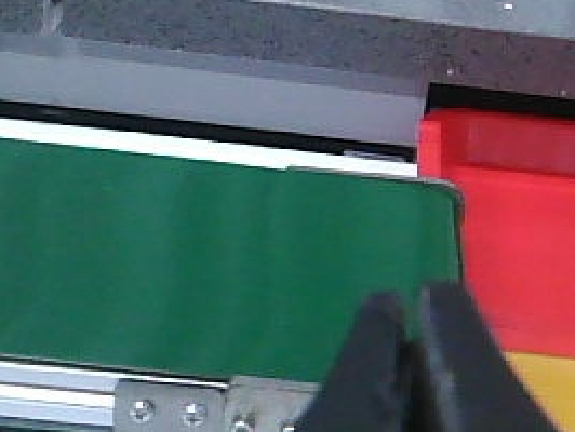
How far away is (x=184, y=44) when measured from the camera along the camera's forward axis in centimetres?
62.6

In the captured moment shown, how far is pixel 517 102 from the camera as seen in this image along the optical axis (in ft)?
2.094

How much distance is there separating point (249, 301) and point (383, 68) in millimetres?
276

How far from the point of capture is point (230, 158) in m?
0.639

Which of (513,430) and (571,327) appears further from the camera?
(571,327)

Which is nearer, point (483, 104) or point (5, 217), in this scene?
point (5, 217)

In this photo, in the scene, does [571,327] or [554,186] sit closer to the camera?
[571,327]

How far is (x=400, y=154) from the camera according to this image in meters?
0.662

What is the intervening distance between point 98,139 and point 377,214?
0.864 ft

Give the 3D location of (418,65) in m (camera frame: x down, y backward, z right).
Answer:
(-0.087, -0.613, 0.076)

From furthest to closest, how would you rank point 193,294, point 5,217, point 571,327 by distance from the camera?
point 571,327, point 5,217, point 193,294

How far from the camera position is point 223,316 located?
366mm

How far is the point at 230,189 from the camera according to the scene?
1.472 feet

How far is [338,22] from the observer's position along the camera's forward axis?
0.608 metres

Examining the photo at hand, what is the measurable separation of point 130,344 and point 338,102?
0.322m

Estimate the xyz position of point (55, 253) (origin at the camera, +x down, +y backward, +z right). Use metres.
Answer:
(0.012, -0.394, -0.081)

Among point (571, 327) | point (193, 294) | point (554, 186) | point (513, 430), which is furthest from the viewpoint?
point (554, 186)

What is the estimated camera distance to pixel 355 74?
24.75 inches

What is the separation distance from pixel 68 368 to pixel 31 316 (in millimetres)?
29

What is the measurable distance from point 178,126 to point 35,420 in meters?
0.340

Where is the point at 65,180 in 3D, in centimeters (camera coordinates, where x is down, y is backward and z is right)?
(-1.5, -44.4, -8.8)

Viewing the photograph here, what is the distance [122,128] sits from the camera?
672 mm

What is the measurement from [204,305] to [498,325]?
6.89 inches
